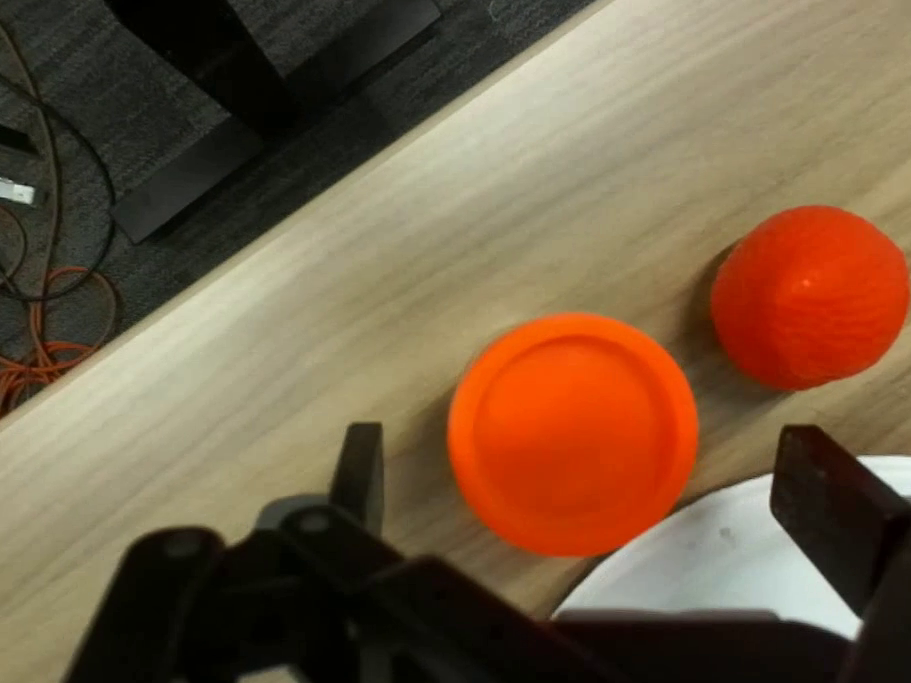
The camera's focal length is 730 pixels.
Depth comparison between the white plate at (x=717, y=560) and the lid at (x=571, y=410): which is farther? white plate
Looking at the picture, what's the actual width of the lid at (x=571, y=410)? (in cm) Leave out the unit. 5.1
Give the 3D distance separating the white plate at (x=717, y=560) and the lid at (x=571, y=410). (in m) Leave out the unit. 0.075
